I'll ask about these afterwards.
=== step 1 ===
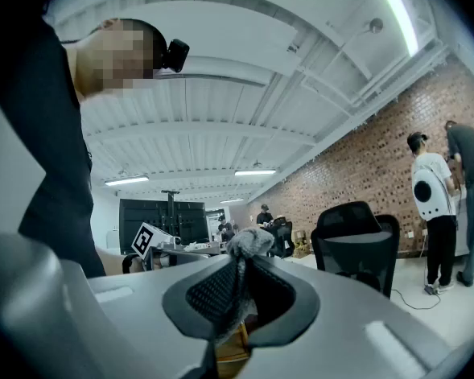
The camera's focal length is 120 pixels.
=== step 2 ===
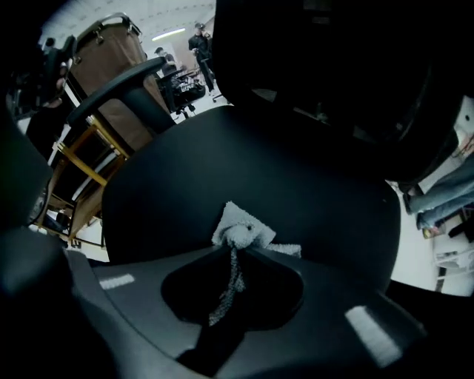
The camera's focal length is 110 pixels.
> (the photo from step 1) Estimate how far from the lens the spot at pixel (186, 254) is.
Roughly 0.22 m.
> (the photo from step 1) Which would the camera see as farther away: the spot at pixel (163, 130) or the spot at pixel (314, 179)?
The spot at pixel (314, 179) lies farther out.
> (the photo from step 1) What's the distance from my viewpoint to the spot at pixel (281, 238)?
2.20 m from the camera.
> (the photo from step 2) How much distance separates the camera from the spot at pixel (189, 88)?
0.78 m or so.
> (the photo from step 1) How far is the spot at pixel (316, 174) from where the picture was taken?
That's 2.61 m.
